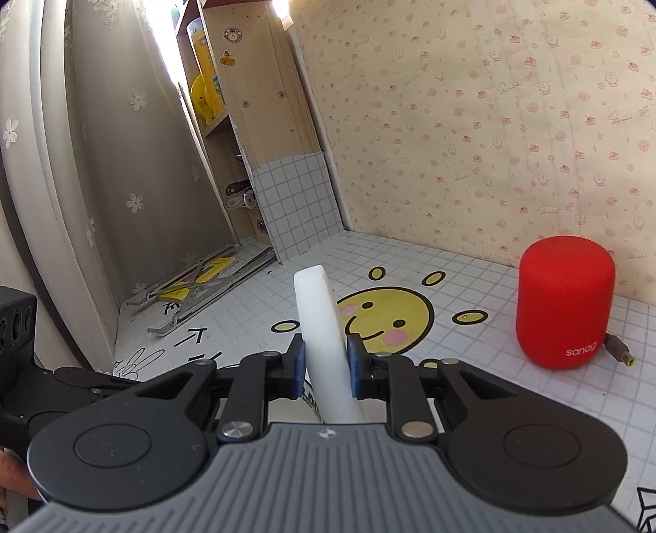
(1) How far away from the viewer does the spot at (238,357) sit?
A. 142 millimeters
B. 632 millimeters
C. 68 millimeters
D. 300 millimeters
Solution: D.
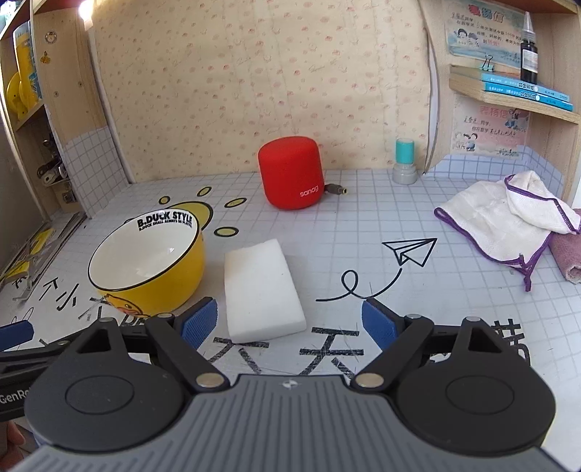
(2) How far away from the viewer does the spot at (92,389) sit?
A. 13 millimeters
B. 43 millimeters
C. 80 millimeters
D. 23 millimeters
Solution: B.
